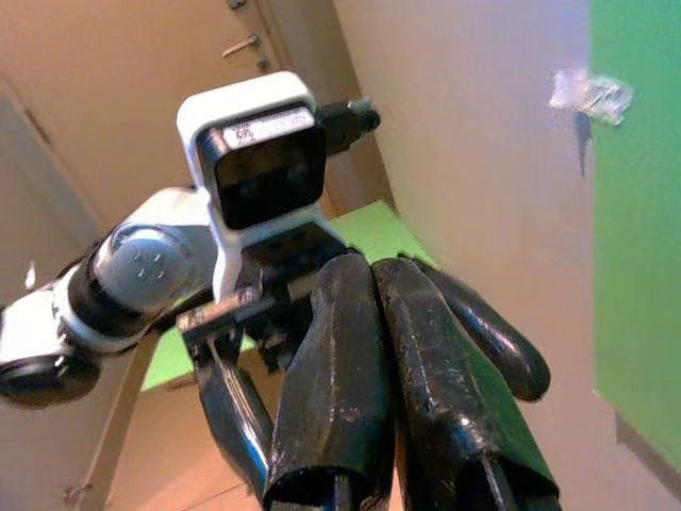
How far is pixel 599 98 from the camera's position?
259 millimetres

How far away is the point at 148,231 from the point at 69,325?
0.302 ft

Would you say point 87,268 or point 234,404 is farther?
point 87,268

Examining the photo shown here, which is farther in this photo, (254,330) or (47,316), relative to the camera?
(47,316)

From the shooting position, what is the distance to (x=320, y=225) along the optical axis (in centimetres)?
17.9

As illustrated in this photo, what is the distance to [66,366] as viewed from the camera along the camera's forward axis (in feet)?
0.917

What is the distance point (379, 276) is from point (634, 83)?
23.1 centimetres

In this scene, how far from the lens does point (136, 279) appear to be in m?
0.251

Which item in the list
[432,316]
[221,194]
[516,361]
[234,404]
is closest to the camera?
[432,316]

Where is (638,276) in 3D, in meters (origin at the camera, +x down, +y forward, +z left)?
(0.015, 0.282, -0.200)

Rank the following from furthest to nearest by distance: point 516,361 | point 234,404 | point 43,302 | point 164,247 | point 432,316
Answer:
point 43,302 > point 164,247 > point 234,404 > point 516,361 > point 432,316

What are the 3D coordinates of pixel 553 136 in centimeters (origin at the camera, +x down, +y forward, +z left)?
(-9.0, 32.8, -16.6)

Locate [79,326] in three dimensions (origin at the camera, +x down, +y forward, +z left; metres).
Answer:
(0.046, 0.270, 0.165)

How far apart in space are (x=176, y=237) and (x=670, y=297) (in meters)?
0.301

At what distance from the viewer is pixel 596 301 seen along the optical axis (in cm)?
34.0

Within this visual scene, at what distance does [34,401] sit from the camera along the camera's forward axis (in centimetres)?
27.9

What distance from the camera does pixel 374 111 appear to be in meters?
0.176

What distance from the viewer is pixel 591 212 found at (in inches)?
12.38

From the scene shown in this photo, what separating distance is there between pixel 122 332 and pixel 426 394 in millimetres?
267

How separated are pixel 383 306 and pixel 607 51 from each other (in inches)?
9.86

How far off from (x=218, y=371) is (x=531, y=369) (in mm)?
96

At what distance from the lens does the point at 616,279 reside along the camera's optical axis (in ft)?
1.002

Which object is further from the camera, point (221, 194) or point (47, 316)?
point (47, 316)
